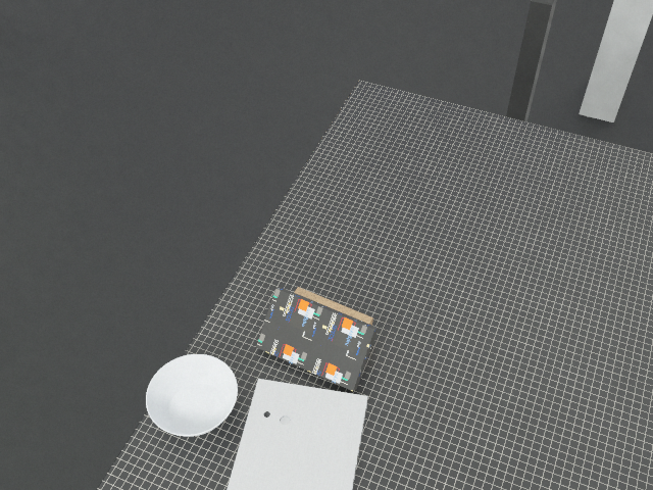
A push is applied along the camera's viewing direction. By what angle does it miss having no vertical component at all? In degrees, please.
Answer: 50
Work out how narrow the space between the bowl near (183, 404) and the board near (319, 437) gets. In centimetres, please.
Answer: 2.5
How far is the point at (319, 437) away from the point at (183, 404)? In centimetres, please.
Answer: 19.2
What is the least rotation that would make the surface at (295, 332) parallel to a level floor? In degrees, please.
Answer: 44
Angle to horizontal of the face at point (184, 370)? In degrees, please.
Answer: 64
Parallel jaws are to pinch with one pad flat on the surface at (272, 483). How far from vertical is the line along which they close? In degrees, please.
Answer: 0
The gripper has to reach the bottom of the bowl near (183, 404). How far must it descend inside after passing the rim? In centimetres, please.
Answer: 4.2
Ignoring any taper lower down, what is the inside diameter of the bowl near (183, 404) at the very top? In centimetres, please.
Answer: 11.6
